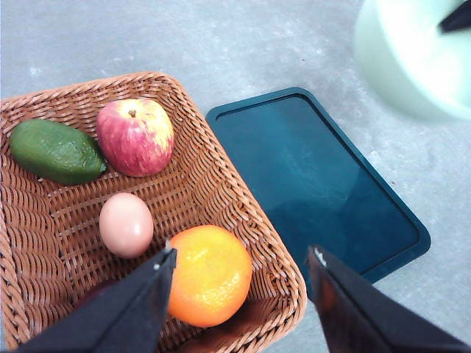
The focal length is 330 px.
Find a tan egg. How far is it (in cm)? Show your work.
Location: (126, 224)
Endpoints: (126, 193), (126, 257)
Size in pixels = 257 - 193 = 64 px
Actual size: about 5.7 cm
Distance = focal length * actual size / size in pixels = 330 * 5.7 / 64 = 29.4 cm
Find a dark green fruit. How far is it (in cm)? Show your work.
Location: (53, 150)
Endpoints: (49, 178), (66, 125)
Size in pixels = sqrt((66 - 49)^2 + (178 - 125)^2) = 56 px
Actual size: about 5.1 cm
Distance = focal length * actual size / size in pixels = 330 * 5.1 / 56 = 30.1 cm
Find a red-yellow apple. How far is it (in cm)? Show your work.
Location: (135, 130)
Endpoints: (133, 99), (137, 176)
Size in pixels = sqrt((137 - 133)^2 + (176 - 99)^2) = 77 px
Actual size: about 7.4 cm
Distance = focal length * actual size / size in pixels = 330 * 7.4 / 77 = 31.7 cm
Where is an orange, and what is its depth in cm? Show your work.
Location: (213, 270)
Endpoints: (209, 326), (212, 226)
Size in pixels = sqrt((212 - 209)^2 + (326 - 226)^2) = 100 px
Actual size: about 7.4 cm
Distance = focal length * actual size / size in pixels = 330 * 7.4 / 100 = 24.4 cm
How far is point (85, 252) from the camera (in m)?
0.301
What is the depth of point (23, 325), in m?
0.214
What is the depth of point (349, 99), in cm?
50.0
